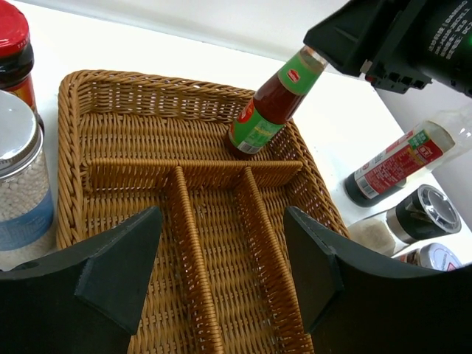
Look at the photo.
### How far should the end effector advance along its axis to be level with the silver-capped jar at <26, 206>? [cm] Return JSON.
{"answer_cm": 2.1}

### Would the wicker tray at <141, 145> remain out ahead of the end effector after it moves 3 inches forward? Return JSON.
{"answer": true}

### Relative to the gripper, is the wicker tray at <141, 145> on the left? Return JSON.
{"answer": true}

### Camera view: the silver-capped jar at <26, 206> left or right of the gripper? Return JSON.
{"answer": "left"}

